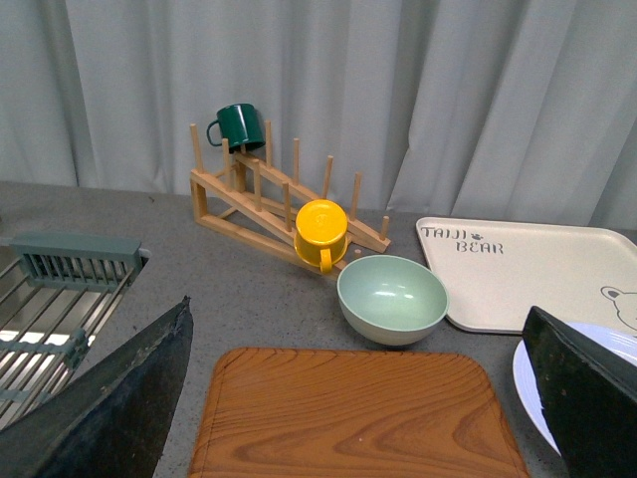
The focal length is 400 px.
Operator: What is the direct line distance between the sink rack located at x=60, y=300 and the wooden board located at x=348, y=419?
Robot: 0.49 m.
Operator: How much deeper does the sink rack located at x=60, y=300 sit in the image than the wooden board located at x=348, y=419?
Robot: 0.21 m.
Operator: Straight-line distance, pixel x=378, y=425 to pixel x=438, y=212?
Robot: 0.50 m.
Operator: Which is the closer of the two, pixel x=378, y=425 or pixel x=624, y=221?
Robot: Pixel x=378, y=425.
Operator: What depth would a depth sensor at the camera report for pixel x=321, y=415?
Robot: 0.39 m.
Operator: Could you check which is nearer to the camera, pixel x=337, y=80 or pixel x=438, y=212?
Robot: Pixel x=337, y=80.
Operator: Which is the more faraway one, pixel x=157, y=294 or pixel x=14, y=149?
Robot: Pixel x=14, y=149.
Operator: What's the distance between pixel x=337, y=80 and pixel x=14, y=149?
Robot: 0.63 m.
